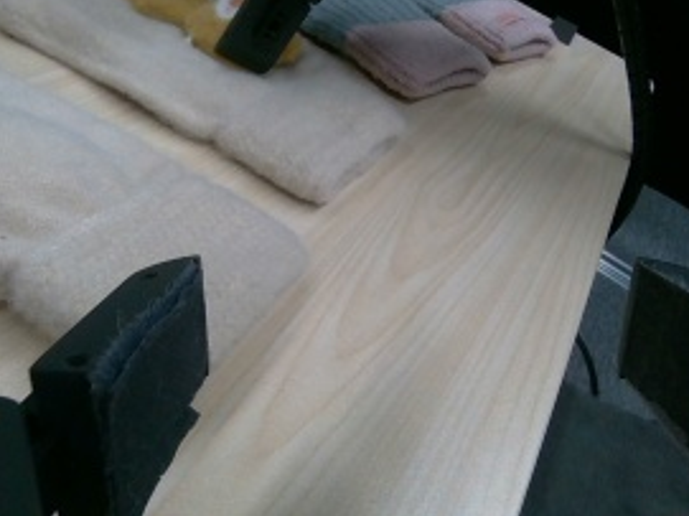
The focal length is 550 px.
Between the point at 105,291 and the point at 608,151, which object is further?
the point at 608,151

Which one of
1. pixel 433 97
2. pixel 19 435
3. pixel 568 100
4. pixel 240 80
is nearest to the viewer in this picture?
pixel 19 435

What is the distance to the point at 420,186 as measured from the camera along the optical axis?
0.242 metres

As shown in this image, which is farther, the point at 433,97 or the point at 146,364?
the point at 433,97

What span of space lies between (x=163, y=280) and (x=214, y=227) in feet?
0.274

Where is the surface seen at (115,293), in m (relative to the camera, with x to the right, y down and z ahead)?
(-0.035, 0.005, 0.085)

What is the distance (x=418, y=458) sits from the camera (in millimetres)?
157

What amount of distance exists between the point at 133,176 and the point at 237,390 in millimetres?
79

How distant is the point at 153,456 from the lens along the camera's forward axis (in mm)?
81

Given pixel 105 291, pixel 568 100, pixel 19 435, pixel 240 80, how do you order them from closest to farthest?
pixel 19 435 → pixel 105 291 → pixel 240 80 → pixel 568 100

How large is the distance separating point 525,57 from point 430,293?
0.243 m

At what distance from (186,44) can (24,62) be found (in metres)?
0.066

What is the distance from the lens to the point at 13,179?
6.22 inches

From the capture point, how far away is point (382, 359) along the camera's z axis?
176mm

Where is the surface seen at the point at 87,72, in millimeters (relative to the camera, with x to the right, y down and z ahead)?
(-104, -76, 227)

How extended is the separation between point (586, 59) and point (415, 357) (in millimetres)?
334

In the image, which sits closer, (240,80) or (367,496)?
(367,496)

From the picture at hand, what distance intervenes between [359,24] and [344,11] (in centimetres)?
1.6

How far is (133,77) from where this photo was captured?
9.08 inches

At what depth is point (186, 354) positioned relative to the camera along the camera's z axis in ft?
0.303

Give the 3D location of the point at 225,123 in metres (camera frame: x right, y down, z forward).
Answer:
(-0.048, -0.054, 0.224)

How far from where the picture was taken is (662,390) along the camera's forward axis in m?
0.085

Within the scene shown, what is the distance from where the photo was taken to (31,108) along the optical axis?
196 mm
